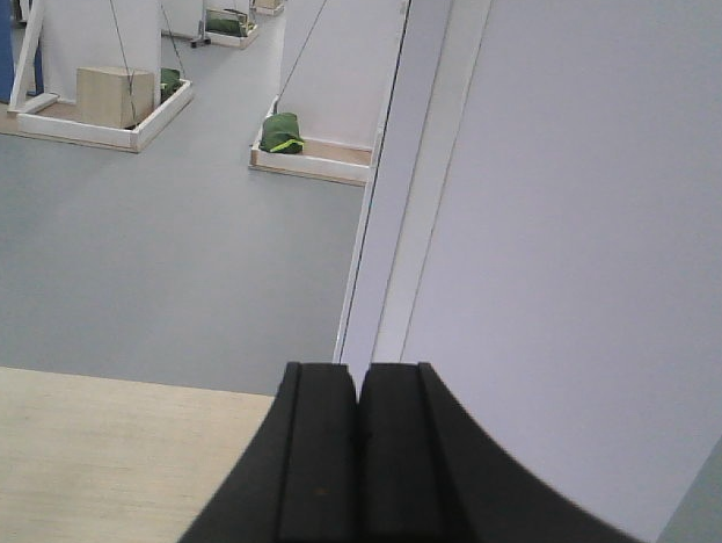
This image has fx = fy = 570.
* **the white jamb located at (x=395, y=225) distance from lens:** 54cm.
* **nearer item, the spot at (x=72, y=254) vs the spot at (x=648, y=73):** The spot at (x=648, y=73).
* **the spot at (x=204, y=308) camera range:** 166cm.
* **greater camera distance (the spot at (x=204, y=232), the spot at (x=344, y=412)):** The spot at (x=204, y=232).
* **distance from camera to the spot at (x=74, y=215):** 198cm.
